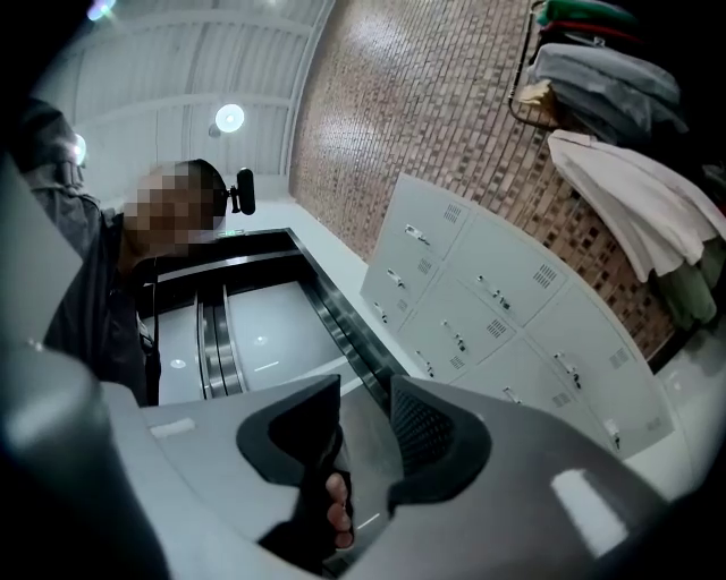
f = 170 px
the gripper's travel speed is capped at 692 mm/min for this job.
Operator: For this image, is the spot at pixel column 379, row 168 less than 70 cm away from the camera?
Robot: No
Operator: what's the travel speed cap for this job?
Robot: the travel speed is capped at 692 mm/min.
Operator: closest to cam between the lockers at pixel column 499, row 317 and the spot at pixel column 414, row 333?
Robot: The lockers at pixel column 499, row 317
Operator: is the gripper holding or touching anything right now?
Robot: no, nothing that i can see
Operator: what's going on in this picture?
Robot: a wide, tilted view from a gripper shows a person in dark clothes with a blurred face, next to light grey lockers, a brick wall and some hanging clothes.
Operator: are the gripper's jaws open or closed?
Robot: partly open
